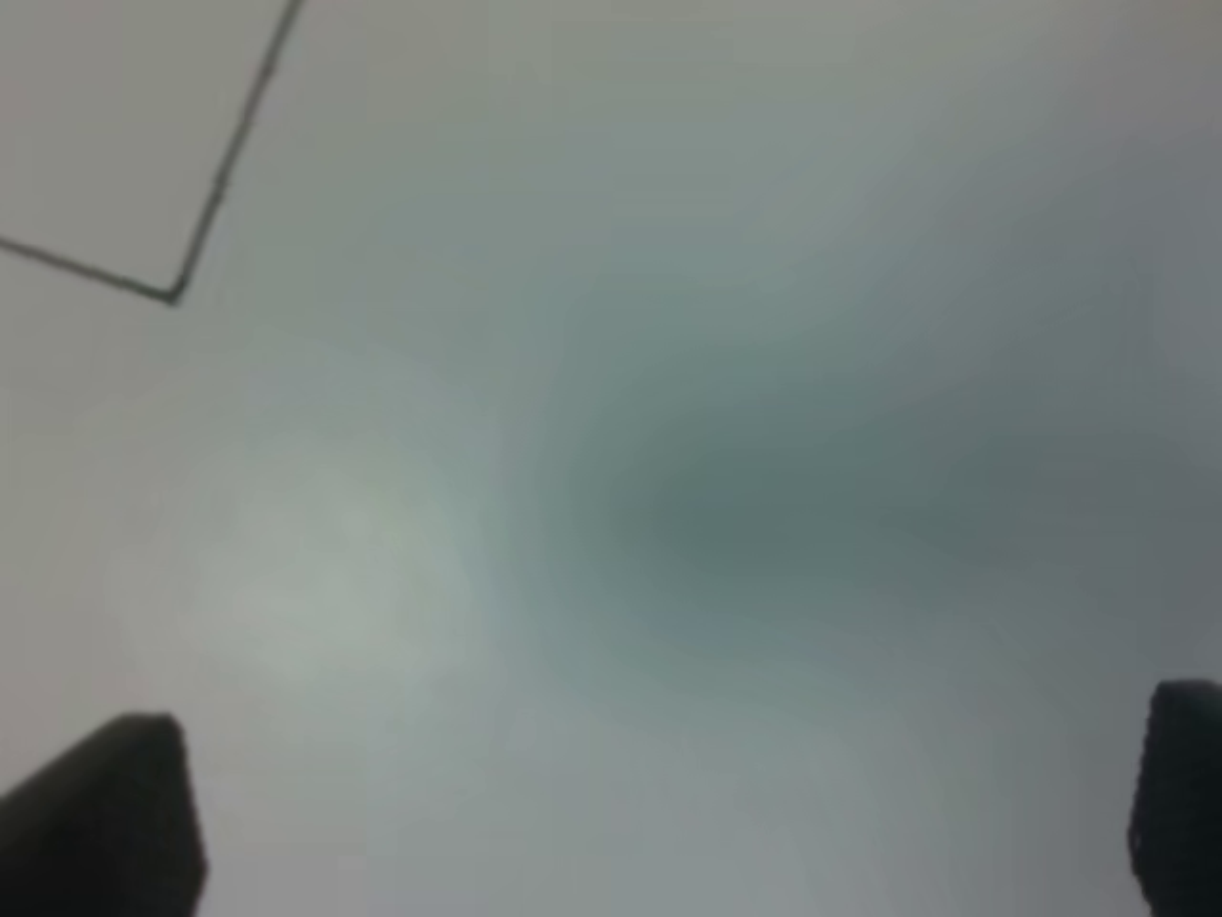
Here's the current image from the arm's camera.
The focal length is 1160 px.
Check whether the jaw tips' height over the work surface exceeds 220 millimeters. No
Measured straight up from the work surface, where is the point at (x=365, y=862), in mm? 0 millimeters
